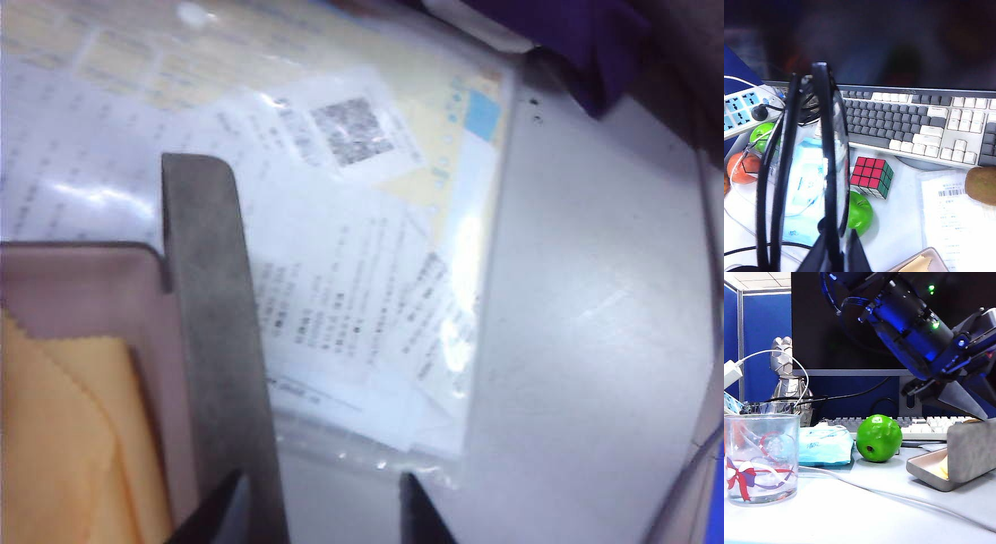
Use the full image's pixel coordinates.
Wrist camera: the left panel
Question: How far must I translate sideways so my jaws align with the yellow cloth located at <57, 444> in inches? Reply in plain English.
Answer: 3.3 inches to the left to line up with the yellow cloth located at <57, 444>.

Question: How far is it, along the gripper's heading, from the fingertips to the yellow cloth located at <57, 444> in inches? Tell me briefly.
Answer: The yellow cloth located at <57, 444>: 1.6 inches.

